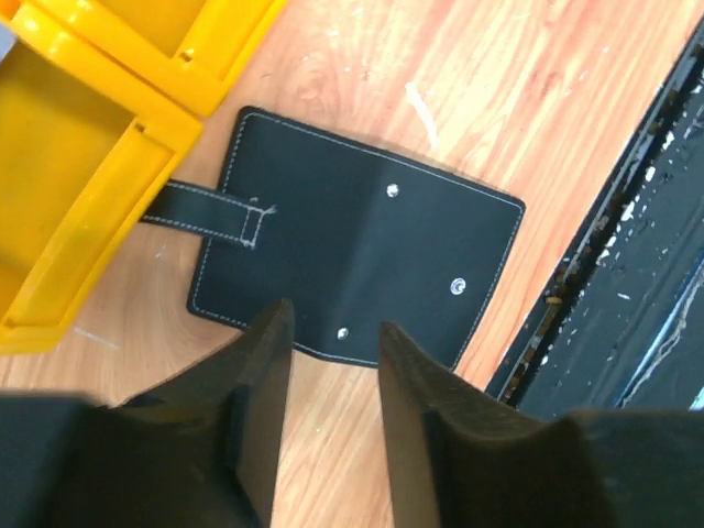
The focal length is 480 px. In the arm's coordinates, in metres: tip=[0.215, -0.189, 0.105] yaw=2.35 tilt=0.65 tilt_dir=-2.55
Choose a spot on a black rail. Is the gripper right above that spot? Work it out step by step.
Black rail: pixel (673, 220)
Where the gripper would land: (308, 263)
Offset right in the image ≈ 0.211 m
Offset up in the image ≈ 0.020 m
Image right, in the arm's axes = (cos(yaw), sin(yaw)) = (cos(2.35), sin(2.35)) = (-0.703, 0.711)
Image up, in the arm's axes = (-sin(yaw), cos(yaw)) = (-0.711, -0.703)
Move = offset right × image right + offset up × image up = 0.211 × (-0.703, 0.711) + 0.020 × (-0.711, -0.703) = (-0.163, 0.136) m
Target = tip + move = (0.215, -0.189) + (-0.163, 0.136) = (0.052, -0.053) m
Distance to move = √((-0.163)² + 0.136²) = 0.212 m
Lined up (within 0.02 m)? 0.212 ≥ 0.02, so no
